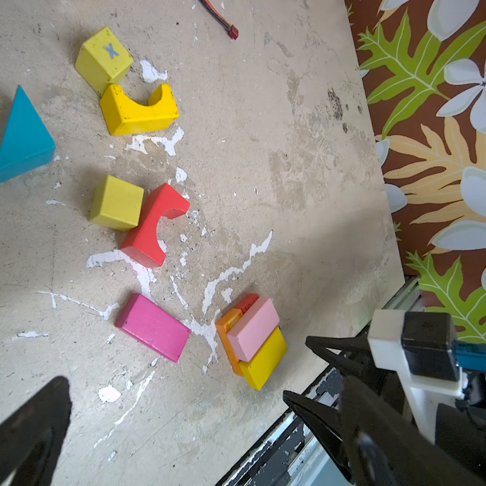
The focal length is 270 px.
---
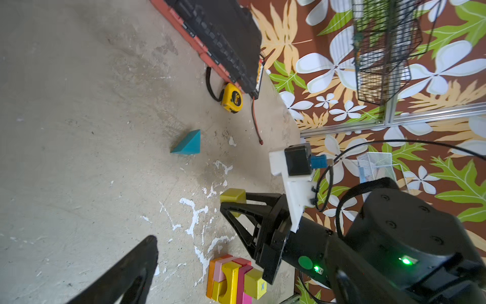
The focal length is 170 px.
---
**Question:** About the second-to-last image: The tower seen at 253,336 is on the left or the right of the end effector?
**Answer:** right

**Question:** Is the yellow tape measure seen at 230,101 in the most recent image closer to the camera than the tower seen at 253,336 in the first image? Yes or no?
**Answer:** no

